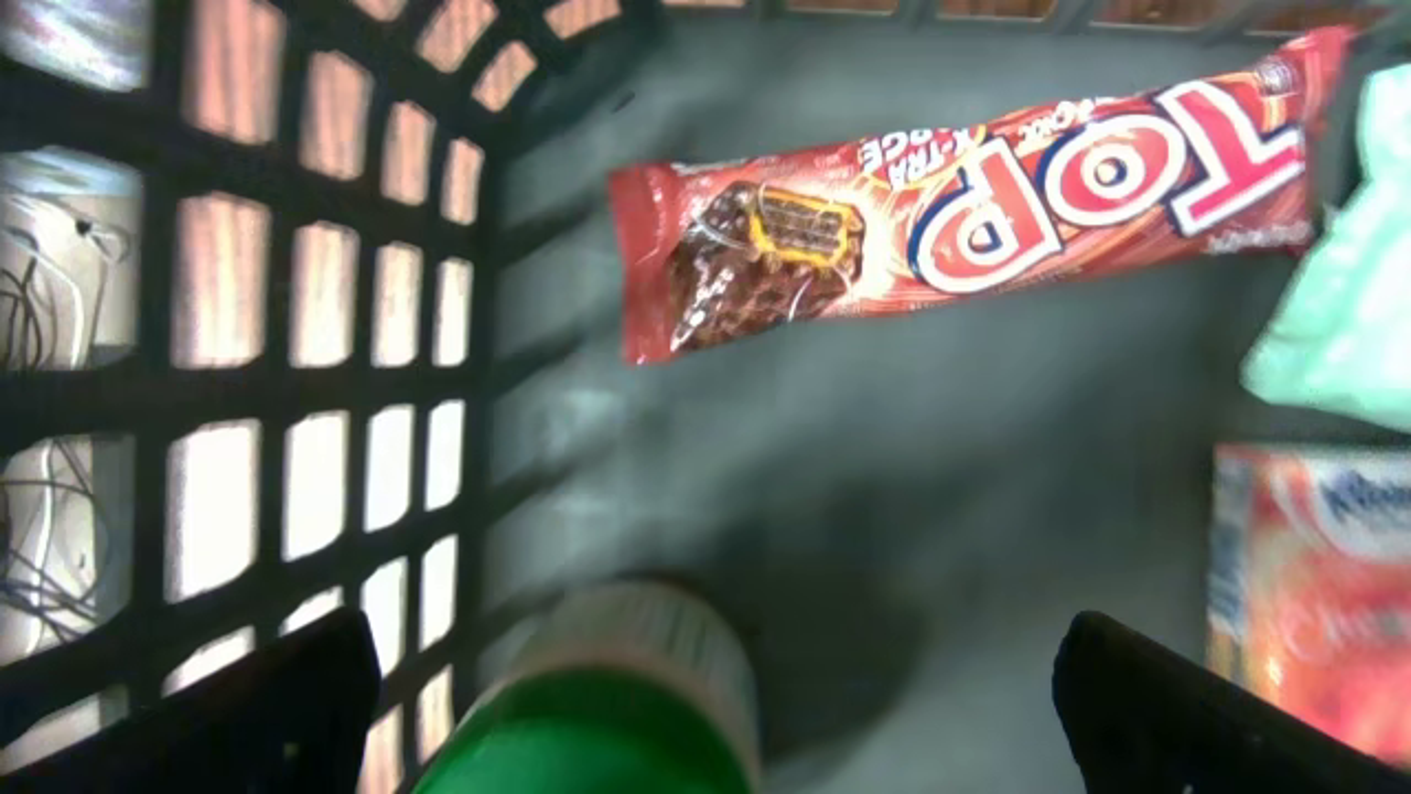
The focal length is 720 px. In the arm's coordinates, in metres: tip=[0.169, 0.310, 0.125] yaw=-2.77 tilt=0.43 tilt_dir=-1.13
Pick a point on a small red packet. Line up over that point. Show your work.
Small red packet: pixel (898, 221)
Spot straight below the gripper: (718, 506)
Error right in the picture: about 0.045 m
Error up in the picture: about 0.077 m
Picture right, in the arm's axes = (cos(yaw), sin(yaw)) = (cos(-2.77), sin(-2.77)) = (-0.932, -0.363)
Picture up, in the arm's axes = (-sin(yaw), cos(yaw)) = (0.363, -0.932)
Move = error right * picture right + error up * picture up = 0.045 * (-0.932, -0.363) + 0.077 * (0.363, -0.932) = (-0.014, -0.088) m
Goal = tip + move = (0.169, 0.310) + (-0.014, -0.088) = (0.155, 0.222) m
Distance to move = sqrt((-0.014)^2 + (-0.088)^2) = 0.089 m
Lined up before the move (within 0.02 m)? 0.089 >= 0.02, so no
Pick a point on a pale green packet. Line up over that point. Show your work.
Pale green packet: pixel (1330, 356)
Spot straight below the gripper: (718, 506)
Error right in the picture: about 0.149 m
Error up in the picture: about 0.044 m
Picture right, in the arm's axes = (cos(yaw), sin(yaw)) = (cos(-2.77), sin(-2.77)) = (-0.932, -0.363)
Picture up, in the arm's axes = (-sin(yaw), cos(yaw)) = (0.363, -0.932)
Move = error right * picture right + error up * picture up = 0.149 * (-0.932, -0.363) + 0.044 * (0.363, -0.932) = (-0.123, -0.095) m
Goal = tip + move = (0.169, 0.310) + (-0.123, -0.095) = (0.046, 0.215) m
Distance to move = sqrt((-0.123)^2 + (-0.095)^2) = 0.155 m
Lined up before the move (within 0.02 m)? 0.155 >= 0.02, so no
